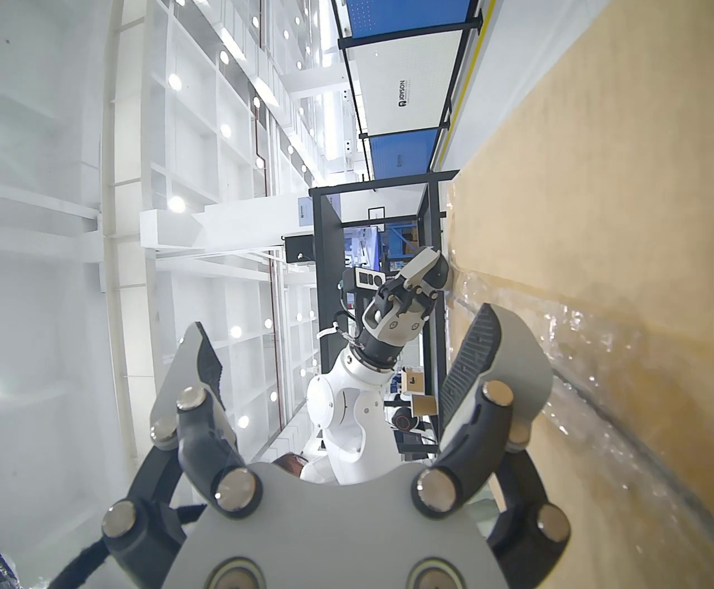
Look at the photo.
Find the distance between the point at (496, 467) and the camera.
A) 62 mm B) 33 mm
A)
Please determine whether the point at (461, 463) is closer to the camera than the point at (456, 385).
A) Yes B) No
A)
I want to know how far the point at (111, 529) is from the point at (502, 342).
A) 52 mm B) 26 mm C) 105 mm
C)
